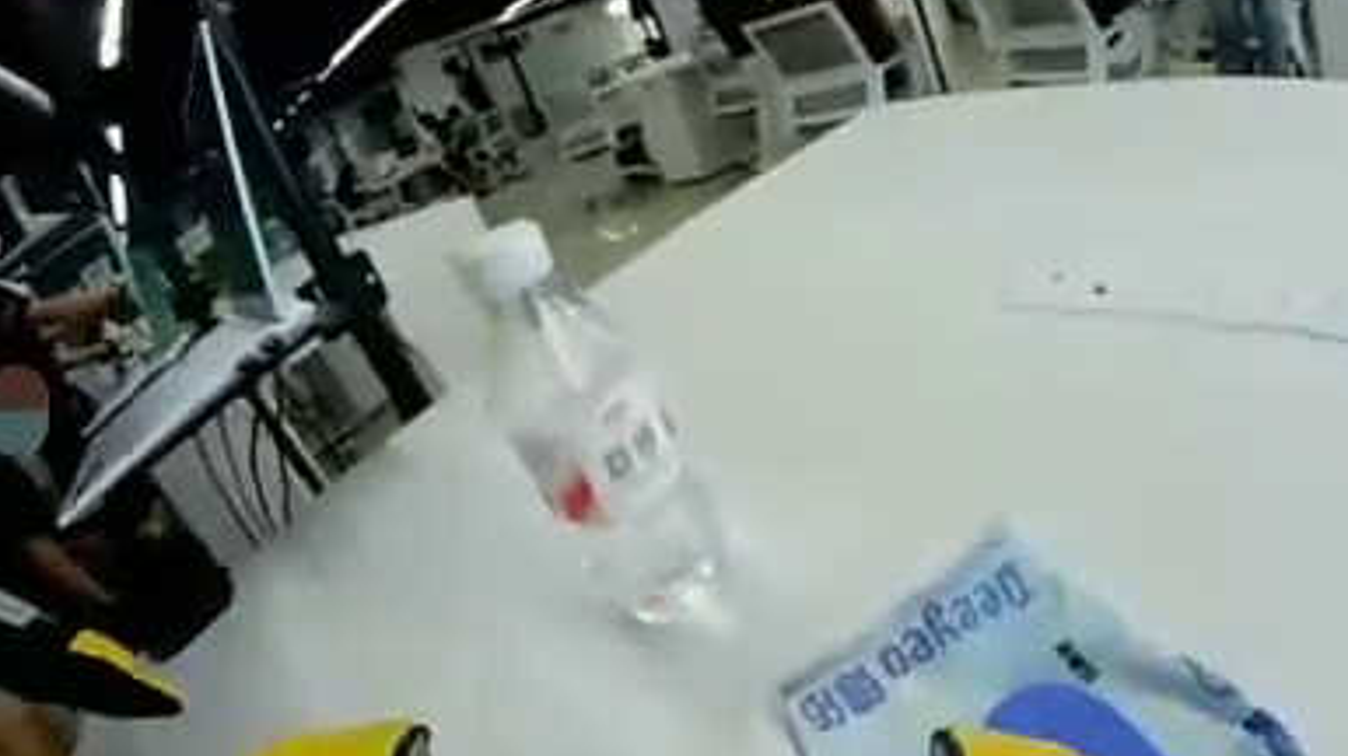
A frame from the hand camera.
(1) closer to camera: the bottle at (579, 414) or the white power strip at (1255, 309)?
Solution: the bottle
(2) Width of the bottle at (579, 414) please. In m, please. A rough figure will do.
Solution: 0.05 m
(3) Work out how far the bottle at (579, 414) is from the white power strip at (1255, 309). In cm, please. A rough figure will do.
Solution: 36 cm
